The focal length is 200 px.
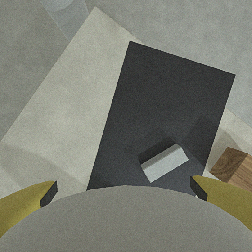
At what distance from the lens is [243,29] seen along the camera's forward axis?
100.9 cm

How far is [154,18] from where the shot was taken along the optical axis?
98.7 cm

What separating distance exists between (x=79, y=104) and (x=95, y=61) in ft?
0.280

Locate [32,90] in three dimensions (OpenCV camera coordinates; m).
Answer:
(-0.476, -0.181, 0.994)

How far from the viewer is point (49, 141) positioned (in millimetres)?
374

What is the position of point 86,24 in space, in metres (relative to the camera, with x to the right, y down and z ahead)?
(-0.072, -0.187, 0.359)

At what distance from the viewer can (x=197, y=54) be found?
3.315ft

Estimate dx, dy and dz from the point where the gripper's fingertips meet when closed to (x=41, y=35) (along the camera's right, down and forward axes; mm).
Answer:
(-418, -491, 834)

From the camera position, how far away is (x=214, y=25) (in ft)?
3.286

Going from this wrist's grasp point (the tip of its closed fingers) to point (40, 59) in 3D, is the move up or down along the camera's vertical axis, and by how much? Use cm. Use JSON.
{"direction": "up", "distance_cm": 37.4}

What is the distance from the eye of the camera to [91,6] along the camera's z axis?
971mm

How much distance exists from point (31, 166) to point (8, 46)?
85.8 cm

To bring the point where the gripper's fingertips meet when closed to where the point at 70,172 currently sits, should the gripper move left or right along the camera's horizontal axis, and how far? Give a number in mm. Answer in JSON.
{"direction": "left", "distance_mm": 107}

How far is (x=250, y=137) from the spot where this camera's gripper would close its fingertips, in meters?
0.351

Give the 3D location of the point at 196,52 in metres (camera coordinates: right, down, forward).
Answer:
(0.360, -0.379, 1.009)

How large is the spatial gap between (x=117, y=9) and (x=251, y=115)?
0.886 m

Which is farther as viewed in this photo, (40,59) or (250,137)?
(40,59)

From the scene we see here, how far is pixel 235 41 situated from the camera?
101.3 cm

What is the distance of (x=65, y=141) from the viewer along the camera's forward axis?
0.375 meters

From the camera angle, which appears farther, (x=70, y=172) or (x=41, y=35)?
(x=41, y=35)

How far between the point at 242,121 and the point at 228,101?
2.404ft

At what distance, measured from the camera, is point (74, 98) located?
1.211 ft

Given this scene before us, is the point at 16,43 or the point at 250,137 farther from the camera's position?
the point at 16,43

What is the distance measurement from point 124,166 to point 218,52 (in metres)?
0.918

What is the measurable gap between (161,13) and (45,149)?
92.5 centimetres
